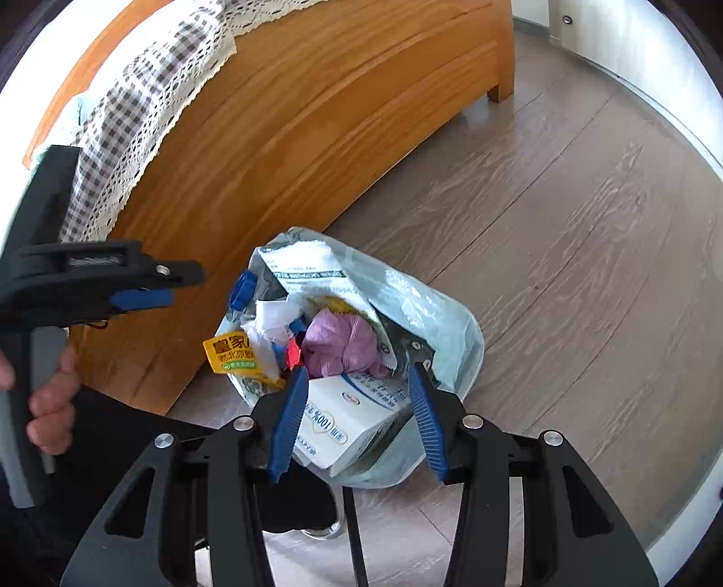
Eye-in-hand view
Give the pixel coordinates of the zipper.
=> not in view
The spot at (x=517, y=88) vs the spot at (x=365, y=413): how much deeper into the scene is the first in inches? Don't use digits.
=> nine inches
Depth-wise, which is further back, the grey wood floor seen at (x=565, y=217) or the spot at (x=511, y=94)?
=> the spot at (x=511, y=94)
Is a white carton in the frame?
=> yes
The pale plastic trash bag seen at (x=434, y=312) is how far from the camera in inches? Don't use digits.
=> nine inches
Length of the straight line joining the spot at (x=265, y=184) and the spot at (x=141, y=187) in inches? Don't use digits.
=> six inches
